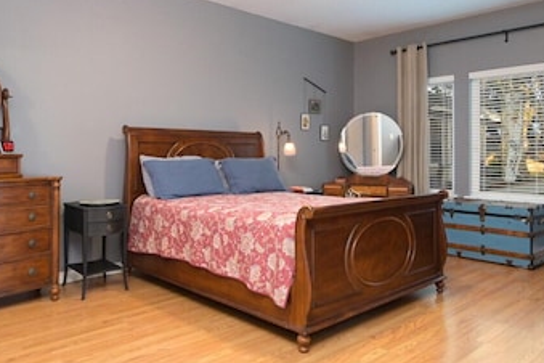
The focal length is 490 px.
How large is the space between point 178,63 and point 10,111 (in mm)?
1568

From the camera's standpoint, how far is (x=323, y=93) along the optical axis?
6062 mm

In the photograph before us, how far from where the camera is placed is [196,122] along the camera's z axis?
480 cm

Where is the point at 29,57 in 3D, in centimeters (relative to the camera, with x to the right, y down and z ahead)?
(-188, -97, 376)

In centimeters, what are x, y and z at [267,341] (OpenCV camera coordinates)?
(-2, 91, 288)

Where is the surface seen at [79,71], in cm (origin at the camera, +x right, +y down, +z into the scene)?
(-160, -92, 402)

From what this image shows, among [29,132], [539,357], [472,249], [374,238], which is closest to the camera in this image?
[539,357]

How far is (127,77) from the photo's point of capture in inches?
170

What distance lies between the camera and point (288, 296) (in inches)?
109

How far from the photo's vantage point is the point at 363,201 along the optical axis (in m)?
3.02

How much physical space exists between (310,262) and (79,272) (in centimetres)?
215

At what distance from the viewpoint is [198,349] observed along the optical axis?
2776 mm

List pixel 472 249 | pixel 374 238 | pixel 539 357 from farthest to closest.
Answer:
pixel 472 249 → pixel 374 238 → pixel 539 357

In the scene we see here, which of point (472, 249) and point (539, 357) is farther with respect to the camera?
point (472, 249)

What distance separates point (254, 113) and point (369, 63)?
195cm

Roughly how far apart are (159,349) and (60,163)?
193 cm

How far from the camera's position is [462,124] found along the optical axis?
5.41 m

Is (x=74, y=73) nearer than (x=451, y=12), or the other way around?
(x=74, y=73)

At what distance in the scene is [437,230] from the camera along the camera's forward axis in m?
3.68

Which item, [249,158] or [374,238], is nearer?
[374,238]

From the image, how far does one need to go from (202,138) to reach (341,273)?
2.30 meters

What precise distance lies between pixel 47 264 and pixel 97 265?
51 cm

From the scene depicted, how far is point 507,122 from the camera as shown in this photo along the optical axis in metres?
5.12
